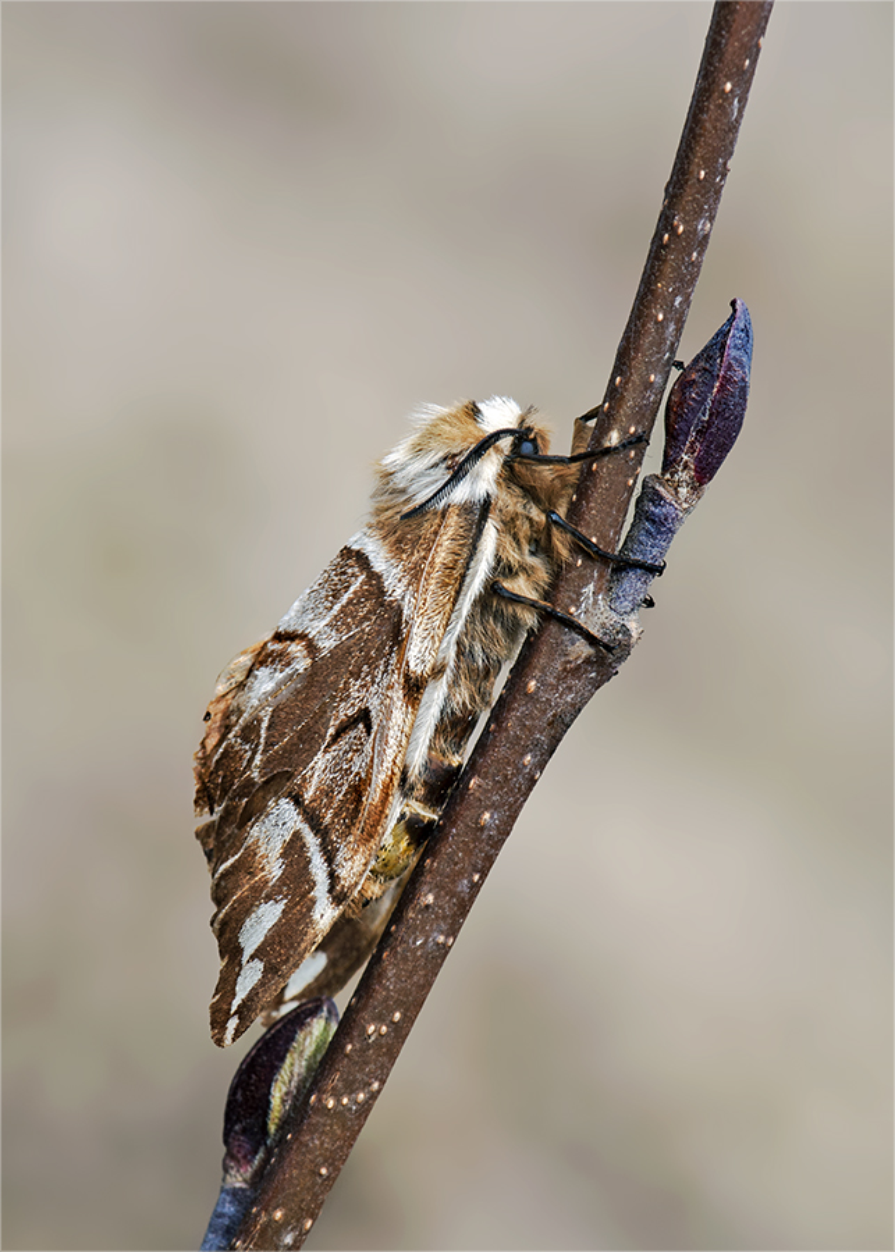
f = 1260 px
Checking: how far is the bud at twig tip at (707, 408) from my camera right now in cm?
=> 5.4 centimetres
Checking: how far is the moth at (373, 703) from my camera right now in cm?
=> 6.5 centimetres
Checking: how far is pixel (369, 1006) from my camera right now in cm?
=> 5.7 centimetres
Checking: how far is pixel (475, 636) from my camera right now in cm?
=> 6.6 centimetres
